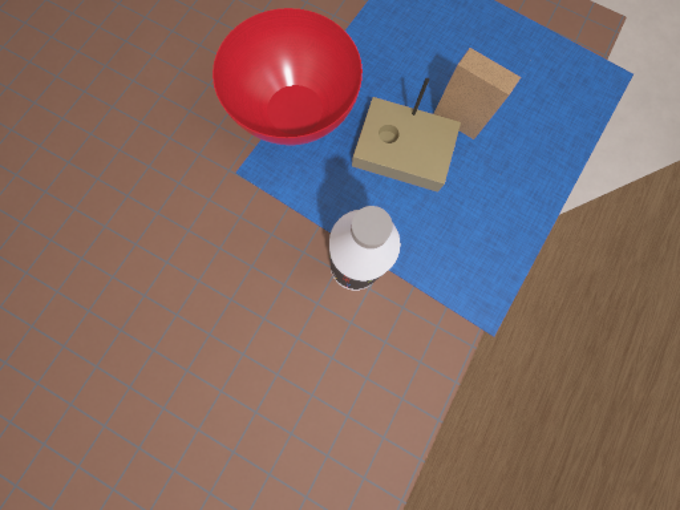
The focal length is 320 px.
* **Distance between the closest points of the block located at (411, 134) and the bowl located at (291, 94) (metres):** 0.03
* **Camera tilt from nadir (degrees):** 11
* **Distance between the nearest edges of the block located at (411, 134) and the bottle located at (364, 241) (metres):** 0.10
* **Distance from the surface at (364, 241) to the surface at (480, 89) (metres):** 0.28
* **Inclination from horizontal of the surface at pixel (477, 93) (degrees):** 90
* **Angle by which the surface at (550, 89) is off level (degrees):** 0
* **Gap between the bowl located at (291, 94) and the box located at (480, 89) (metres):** 0.11
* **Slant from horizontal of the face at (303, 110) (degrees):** 0
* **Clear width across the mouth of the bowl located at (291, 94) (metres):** 0.17
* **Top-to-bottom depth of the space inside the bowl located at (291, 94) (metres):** 0.07
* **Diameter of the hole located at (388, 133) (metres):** 0.03
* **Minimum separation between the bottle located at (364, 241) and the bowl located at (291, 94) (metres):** 0.12
